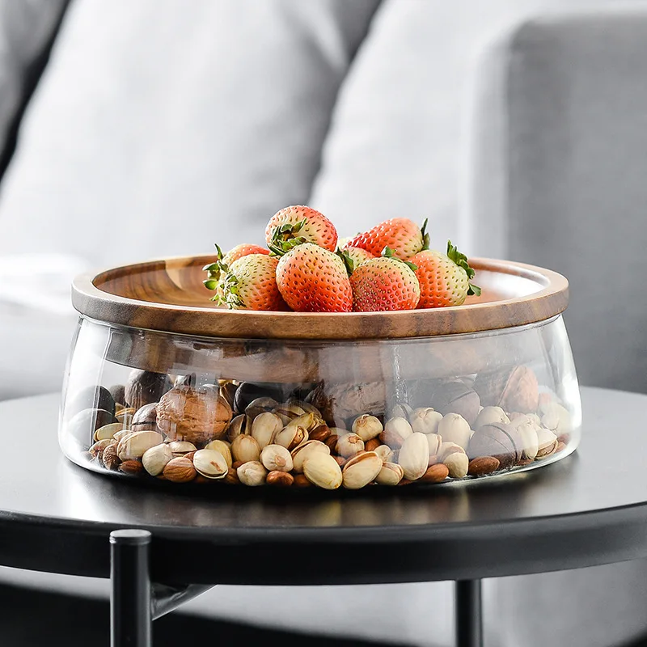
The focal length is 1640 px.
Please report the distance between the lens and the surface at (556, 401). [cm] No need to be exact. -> 84
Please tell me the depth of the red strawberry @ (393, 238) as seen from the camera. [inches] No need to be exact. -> 35
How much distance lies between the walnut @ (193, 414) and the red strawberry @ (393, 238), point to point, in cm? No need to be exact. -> 17
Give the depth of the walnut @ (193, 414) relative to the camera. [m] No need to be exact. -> 0.79
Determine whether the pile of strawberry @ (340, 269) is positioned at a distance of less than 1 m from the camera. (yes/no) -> Yes
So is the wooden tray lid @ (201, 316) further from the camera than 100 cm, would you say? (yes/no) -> No
